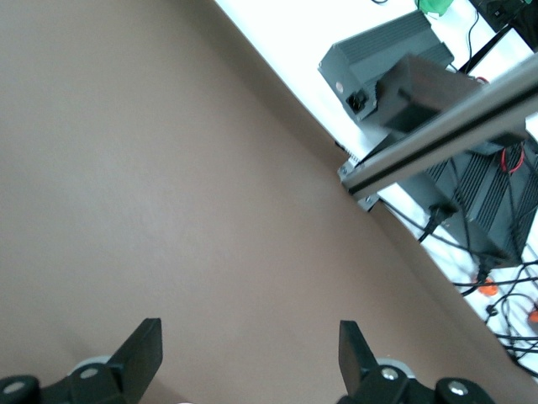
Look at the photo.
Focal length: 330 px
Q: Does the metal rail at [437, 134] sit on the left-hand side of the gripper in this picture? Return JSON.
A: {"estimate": false}
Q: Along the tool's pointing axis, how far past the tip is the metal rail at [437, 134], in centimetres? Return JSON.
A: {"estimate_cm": 17.0}
